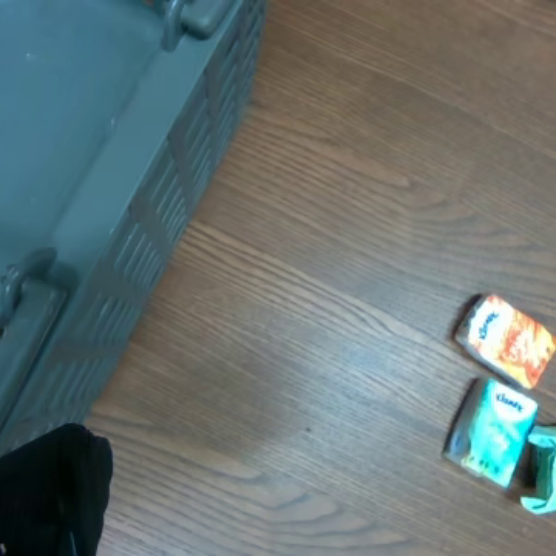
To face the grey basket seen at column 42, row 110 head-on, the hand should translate 237 millimeters left and 19 millimeters up.
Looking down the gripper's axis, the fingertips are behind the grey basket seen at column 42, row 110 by 341 millimeters.
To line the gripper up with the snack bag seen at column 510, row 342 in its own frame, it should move 141 millimeters right and 160 millimeters down.
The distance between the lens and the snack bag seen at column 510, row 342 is 422 millimeters.
